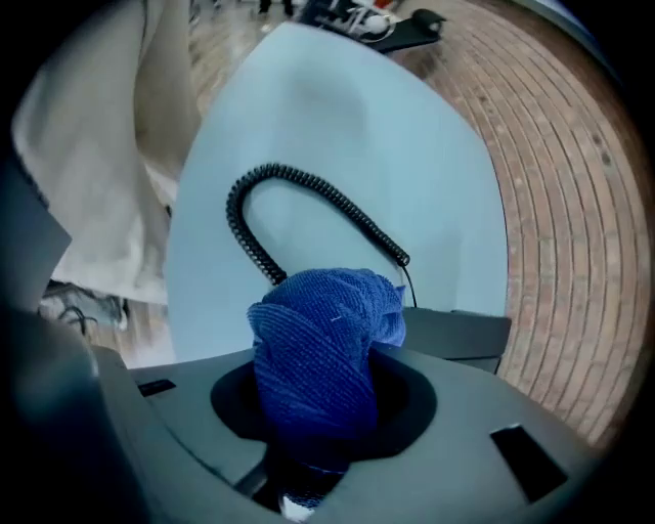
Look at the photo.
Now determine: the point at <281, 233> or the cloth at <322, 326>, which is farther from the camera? The point at <281, 233> is more distant.
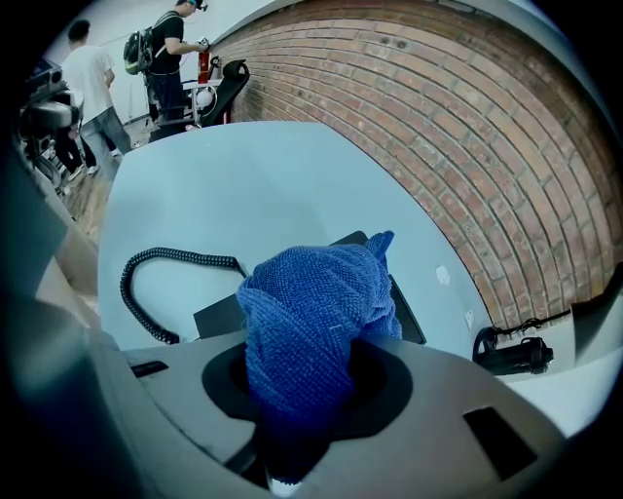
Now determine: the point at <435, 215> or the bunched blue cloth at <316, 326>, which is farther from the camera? The point at <435, 215> is more distant.
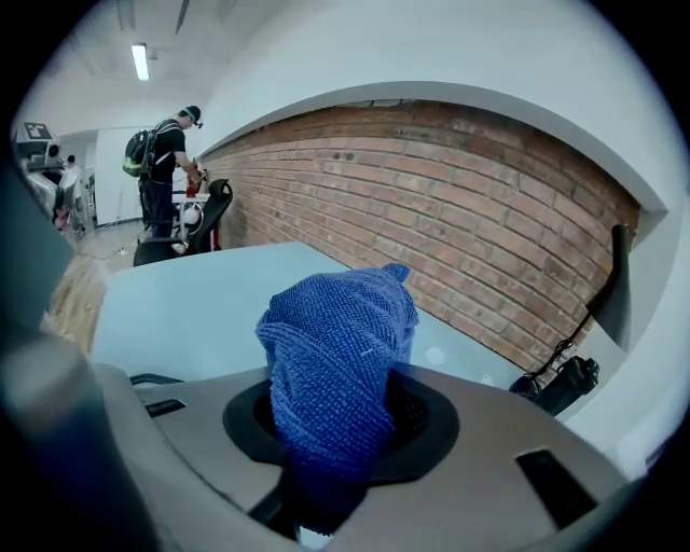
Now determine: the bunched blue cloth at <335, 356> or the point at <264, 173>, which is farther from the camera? The point at <264, 173> is more distant.
